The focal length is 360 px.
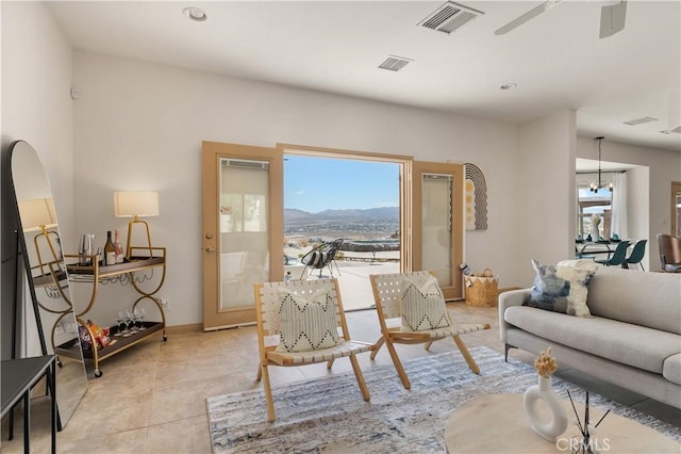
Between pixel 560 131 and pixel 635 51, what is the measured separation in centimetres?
187

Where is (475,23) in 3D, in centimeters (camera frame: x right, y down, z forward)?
(113, -170, 304)

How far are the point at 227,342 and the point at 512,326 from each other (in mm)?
2655

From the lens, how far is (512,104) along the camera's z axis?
16.8 ft

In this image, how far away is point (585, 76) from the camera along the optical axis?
4.10 m

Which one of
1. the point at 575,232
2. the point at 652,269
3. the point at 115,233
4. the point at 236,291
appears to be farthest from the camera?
the point at 652,269

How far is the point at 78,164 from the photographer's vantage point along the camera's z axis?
3.53m

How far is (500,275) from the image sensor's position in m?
5.95

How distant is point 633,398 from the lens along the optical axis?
7.82 feet

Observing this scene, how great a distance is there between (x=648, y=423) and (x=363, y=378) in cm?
168

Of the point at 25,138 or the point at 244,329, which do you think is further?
the point at 244,329

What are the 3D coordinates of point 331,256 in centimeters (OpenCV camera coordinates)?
(-17, 56, 696)

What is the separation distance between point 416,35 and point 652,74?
2.95 m

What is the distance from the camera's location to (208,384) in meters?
2.66

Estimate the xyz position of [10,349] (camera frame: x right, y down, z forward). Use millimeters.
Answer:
(-1980, 730, 2164)

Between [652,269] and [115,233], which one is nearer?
[115,233]

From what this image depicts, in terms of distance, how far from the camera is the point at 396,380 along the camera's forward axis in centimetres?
268

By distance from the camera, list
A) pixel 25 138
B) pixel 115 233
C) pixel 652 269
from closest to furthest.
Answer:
pixel 25 138 → pixel 115 233 → pixel 652 269

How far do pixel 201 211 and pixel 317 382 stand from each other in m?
2.31

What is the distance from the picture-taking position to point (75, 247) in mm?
3537

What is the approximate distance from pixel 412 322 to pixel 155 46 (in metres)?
3.42

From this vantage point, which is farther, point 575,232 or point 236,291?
point 575,232

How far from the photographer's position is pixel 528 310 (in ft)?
9.69
